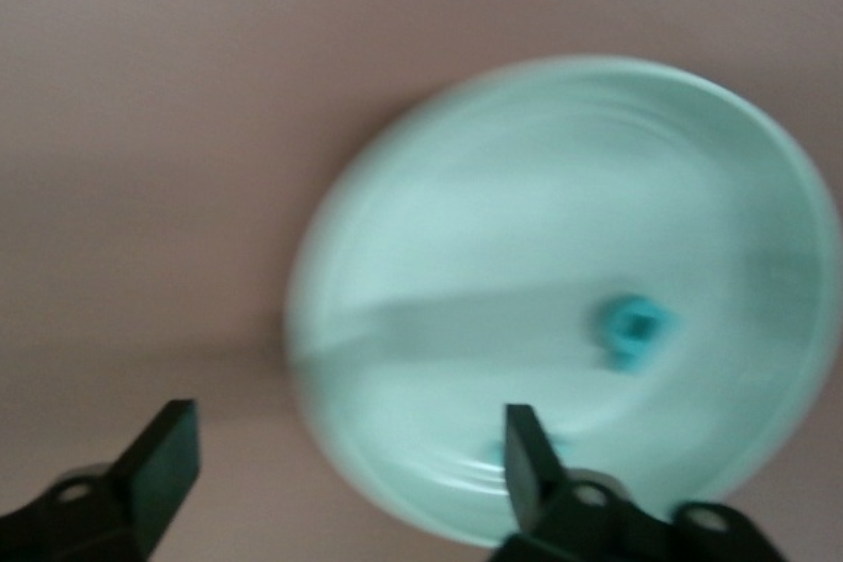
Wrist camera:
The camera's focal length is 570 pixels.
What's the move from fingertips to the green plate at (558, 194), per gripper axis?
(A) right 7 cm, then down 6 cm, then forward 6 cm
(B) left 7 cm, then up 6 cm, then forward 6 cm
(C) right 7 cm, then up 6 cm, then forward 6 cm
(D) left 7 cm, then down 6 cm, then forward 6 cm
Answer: (C)
